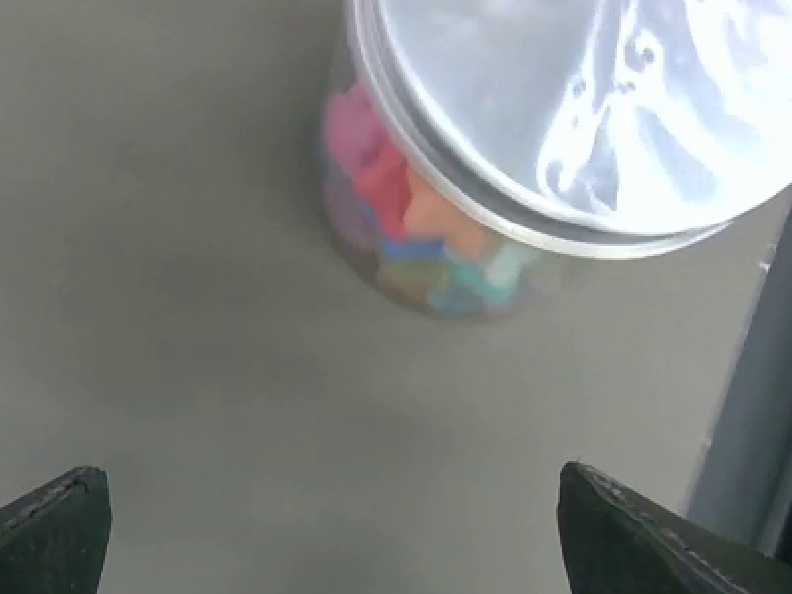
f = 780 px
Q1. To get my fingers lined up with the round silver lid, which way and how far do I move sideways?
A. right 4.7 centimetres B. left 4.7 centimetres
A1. A

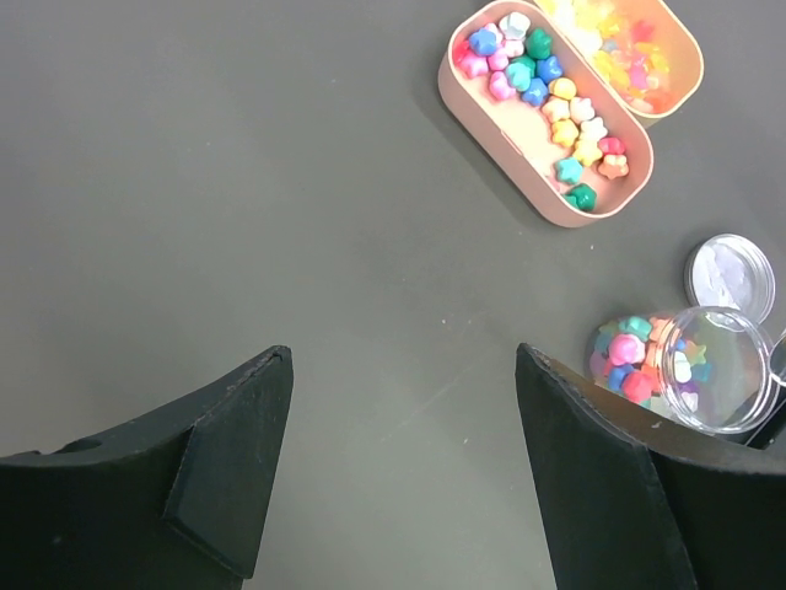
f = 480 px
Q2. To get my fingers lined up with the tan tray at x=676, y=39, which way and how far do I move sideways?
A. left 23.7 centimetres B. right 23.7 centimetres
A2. B

